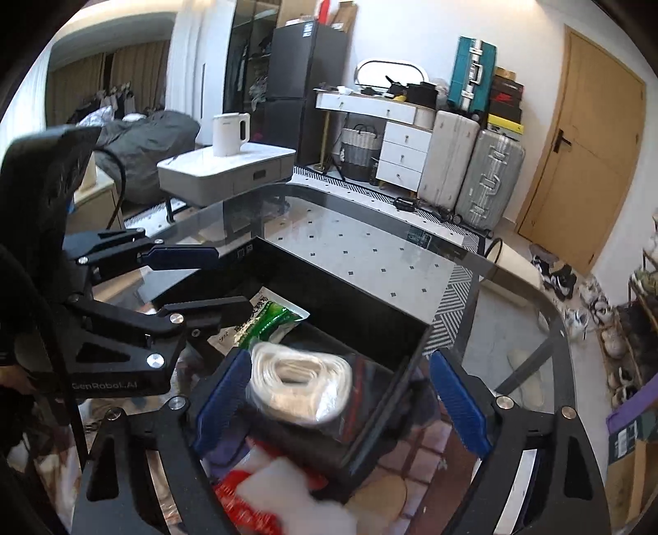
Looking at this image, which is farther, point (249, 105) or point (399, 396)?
point (249, 105)

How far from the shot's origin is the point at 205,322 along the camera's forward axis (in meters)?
0.119

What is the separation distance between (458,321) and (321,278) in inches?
7.94

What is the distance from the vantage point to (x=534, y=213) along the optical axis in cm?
163.9

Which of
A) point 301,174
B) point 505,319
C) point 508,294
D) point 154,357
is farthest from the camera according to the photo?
point 301,174

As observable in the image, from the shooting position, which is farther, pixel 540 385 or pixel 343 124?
pixel 343 124

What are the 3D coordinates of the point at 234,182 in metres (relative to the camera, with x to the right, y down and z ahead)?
(-0.461, -0.442, 0.962)

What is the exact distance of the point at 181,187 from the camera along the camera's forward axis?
3.069ft

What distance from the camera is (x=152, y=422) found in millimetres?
55

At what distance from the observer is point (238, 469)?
11.9 centimetres

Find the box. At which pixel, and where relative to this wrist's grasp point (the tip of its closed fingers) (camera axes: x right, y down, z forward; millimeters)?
[354,296], offset (9, -28, 64)

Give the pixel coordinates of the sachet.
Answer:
(267,323)

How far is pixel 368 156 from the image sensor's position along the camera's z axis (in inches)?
71.46

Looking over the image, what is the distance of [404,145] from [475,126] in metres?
0.551

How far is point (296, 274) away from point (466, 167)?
5.545ft

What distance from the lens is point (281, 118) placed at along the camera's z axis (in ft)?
6.207

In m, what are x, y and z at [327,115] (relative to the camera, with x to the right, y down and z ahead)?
(-0.115, -1.489, 1.855)

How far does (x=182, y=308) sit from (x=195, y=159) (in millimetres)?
1297

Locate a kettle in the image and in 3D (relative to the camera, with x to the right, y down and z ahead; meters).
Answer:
(230, 133), at (-0.545, -0.747, 0.999)

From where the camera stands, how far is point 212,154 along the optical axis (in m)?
1.090
